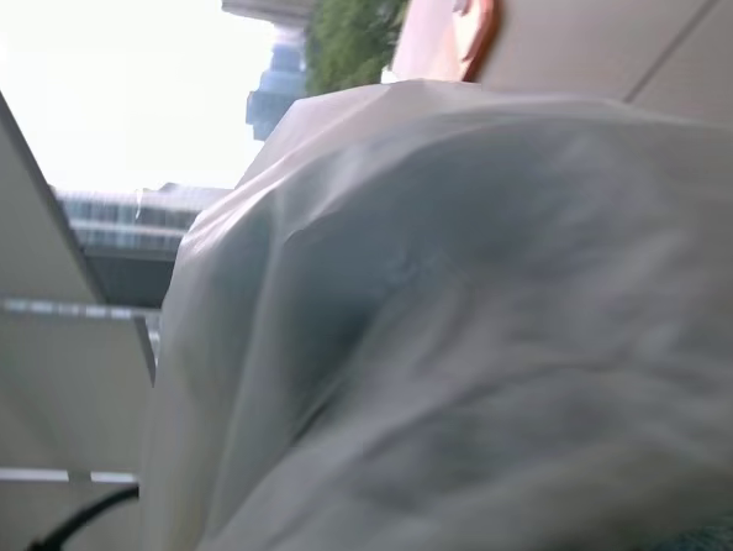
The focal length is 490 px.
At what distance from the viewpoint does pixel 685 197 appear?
0.11 m

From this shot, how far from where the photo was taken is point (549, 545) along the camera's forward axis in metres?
0.09

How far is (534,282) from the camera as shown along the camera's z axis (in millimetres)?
107

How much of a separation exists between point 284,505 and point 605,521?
60 mm

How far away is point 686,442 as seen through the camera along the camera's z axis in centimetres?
9.0

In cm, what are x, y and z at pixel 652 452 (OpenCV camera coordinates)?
(5.3, 3.3, 8.9)

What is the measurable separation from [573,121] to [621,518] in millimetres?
90

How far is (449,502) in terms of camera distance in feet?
0.29

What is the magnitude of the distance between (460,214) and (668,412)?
0.188ft

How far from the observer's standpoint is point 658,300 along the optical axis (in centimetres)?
9.9

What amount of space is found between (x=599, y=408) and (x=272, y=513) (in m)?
0.07

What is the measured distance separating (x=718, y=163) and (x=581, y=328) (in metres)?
0.06

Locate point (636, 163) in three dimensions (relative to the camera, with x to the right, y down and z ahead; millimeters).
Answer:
(64, -27, 115)

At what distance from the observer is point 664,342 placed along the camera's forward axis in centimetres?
9.6

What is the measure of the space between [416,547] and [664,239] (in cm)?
8.2

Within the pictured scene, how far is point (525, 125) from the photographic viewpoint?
0.398ft

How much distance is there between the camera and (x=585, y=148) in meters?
0.12

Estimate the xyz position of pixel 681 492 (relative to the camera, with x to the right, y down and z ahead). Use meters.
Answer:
(0.059, 0.040, 0.090)
